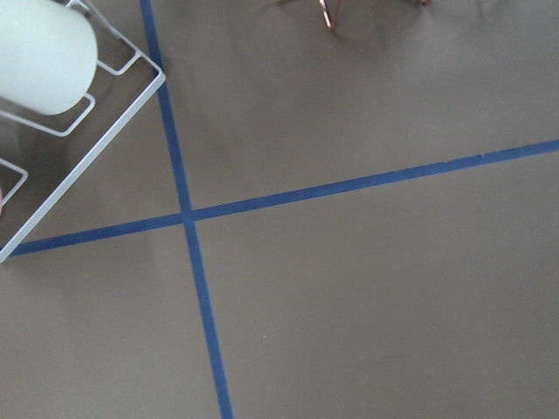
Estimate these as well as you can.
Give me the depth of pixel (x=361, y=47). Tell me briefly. The camera is 367 mm from pixel (x=361, y=47).
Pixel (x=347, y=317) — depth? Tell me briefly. That's 353 mm.
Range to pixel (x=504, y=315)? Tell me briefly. I'd say 353 mm.
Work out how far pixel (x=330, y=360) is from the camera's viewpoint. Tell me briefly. It's 350 mm away.
